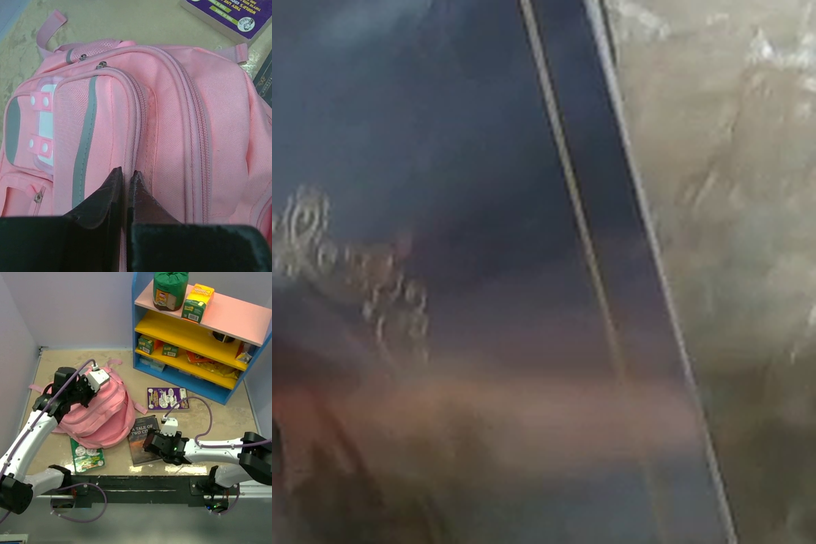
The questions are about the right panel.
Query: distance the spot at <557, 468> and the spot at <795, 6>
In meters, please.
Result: ~0.073 m
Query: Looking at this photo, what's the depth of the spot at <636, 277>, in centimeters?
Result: 13.5 cm from the camera.
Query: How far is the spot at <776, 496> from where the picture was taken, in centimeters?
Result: Roughly 16.4 cm.
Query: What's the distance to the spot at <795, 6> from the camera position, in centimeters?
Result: About 15.2 cm from the camera.
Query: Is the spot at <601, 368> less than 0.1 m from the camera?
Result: no
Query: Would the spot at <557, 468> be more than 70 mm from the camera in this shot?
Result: yes
